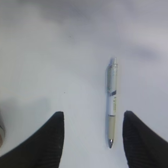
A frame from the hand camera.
Prompt: What lateral correction lines the TCP up with the pen at <111, 101>, in cm?
Response: Right 3.0 cm

Prompt: Is the gripper going to be short of the pen at <111, 101> even after moving 8 cm in the direction it points? Return a boolean.
Response: True

